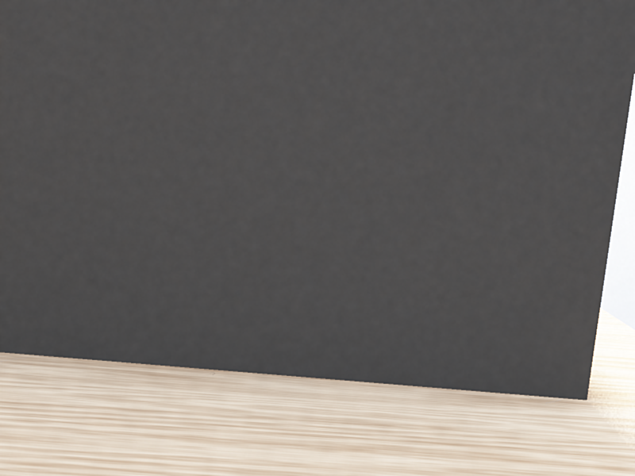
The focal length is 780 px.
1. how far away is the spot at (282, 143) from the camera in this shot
About 27.5cm.
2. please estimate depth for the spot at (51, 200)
About 27.8cm.
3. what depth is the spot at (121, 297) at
About 28.4cm.
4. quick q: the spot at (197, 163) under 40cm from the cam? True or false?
True.
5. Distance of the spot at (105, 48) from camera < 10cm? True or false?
False.
